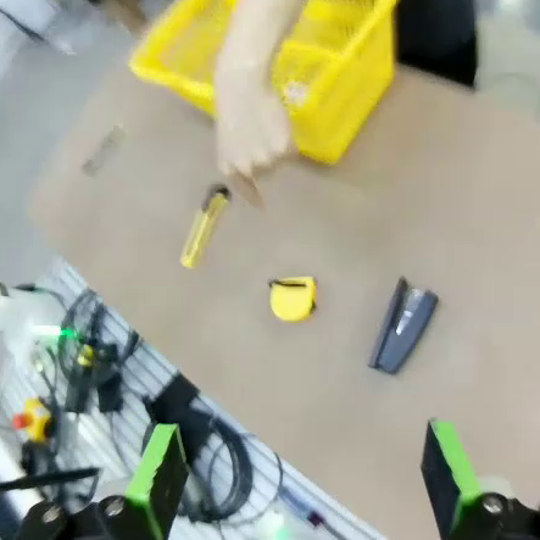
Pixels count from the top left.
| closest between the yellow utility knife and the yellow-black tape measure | yellow-black tape measure |
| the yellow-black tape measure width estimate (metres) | 0.065 |
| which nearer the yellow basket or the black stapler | black stapler |
